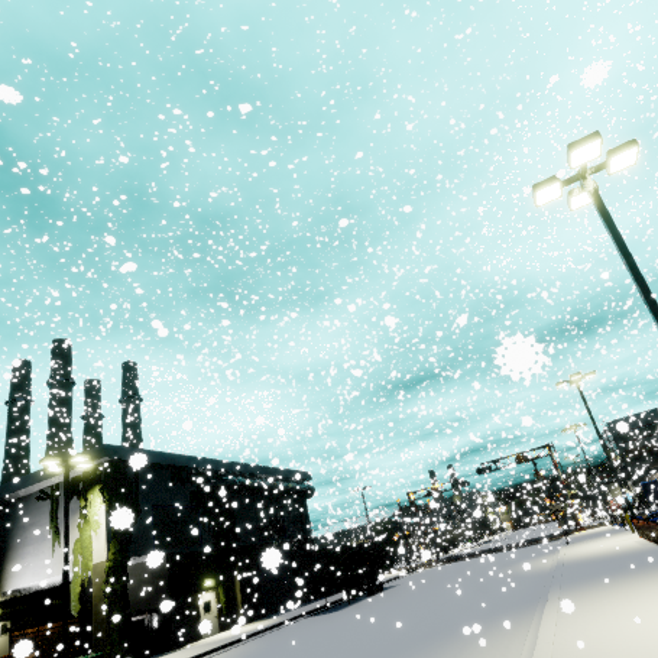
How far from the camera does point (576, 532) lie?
41.4 metres

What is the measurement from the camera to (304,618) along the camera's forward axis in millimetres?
26387

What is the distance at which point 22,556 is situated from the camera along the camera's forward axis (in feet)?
85.3

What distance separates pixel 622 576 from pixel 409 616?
8247mm

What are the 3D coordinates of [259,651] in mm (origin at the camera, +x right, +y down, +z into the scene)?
(-2819, 13383, 18048)

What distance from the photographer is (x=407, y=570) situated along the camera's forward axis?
151 feet

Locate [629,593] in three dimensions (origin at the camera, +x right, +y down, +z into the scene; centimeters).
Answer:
(777, 686, 1085)

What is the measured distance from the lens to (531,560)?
28.7 meters

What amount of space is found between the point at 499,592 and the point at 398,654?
8900 mm

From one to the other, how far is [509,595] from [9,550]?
27339mm

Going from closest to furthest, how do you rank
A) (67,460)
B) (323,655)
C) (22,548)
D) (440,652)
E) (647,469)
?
(440,652) < (323,655) < (67,460) < (22,548) < (647,469)

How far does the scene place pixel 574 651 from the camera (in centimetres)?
744

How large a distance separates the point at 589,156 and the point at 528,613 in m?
12.6

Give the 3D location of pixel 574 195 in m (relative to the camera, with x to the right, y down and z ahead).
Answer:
(6.46, -3.38, 12.08)

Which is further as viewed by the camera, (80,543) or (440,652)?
(80,543)

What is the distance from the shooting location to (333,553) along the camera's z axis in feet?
93.5

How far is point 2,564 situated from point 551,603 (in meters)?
29.5

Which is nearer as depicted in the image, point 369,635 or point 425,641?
point 425,641

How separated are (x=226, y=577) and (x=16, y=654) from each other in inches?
1174

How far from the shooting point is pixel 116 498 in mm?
24339

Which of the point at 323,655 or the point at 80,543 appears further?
the point at 80,543

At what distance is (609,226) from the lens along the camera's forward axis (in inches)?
424

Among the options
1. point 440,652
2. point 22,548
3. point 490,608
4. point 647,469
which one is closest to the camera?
point 440,652
